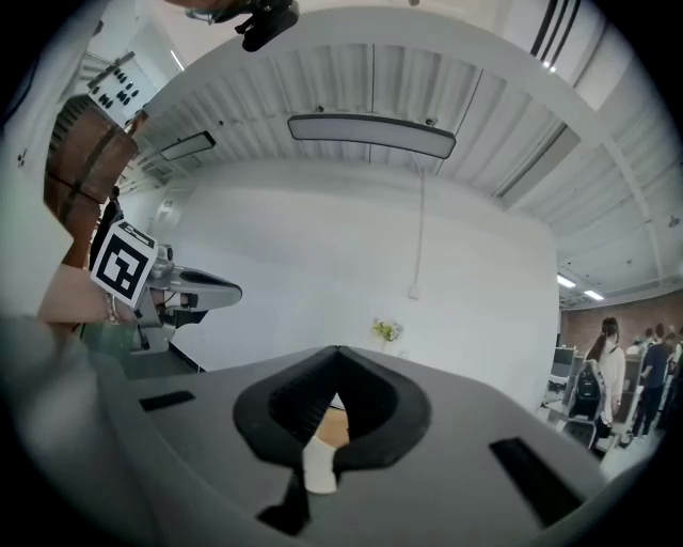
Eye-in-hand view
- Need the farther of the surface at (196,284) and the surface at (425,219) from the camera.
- The surface at (425,219)
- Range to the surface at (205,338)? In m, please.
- About 1.23 m
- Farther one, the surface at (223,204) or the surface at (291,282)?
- The surface at (223,204)
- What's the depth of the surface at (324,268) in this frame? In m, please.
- About 1.28 m
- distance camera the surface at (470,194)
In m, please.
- About 1.34 m
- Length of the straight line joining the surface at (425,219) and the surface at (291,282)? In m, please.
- About 1.28 m
